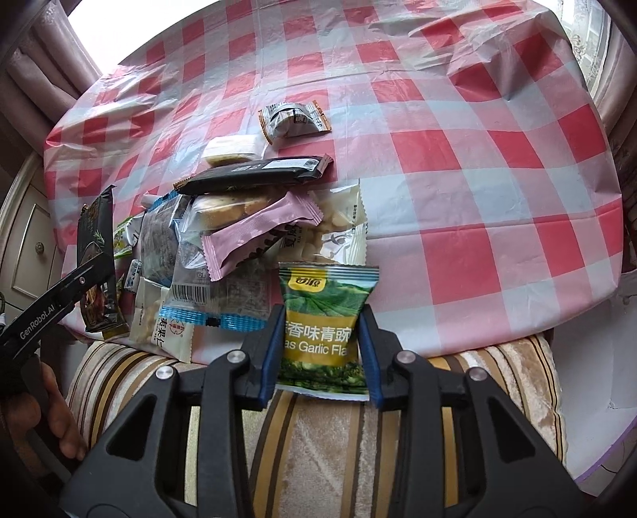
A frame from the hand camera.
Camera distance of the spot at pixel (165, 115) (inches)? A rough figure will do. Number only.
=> 14
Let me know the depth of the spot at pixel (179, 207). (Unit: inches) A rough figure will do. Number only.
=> 7
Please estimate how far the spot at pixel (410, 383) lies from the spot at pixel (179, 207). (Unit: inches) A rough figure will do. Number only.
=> 8
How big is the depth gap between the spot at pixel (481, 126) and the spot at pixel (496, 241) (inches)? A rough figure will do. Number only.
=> 2
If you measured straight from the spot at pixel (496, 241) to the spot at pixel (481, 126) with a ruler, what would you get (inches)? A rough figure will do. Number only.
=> 6
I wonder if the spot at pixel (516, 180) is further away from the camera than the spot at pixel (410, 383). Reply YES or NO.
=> YES
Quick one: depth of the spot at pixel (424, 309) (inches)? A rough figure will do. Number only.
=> 6
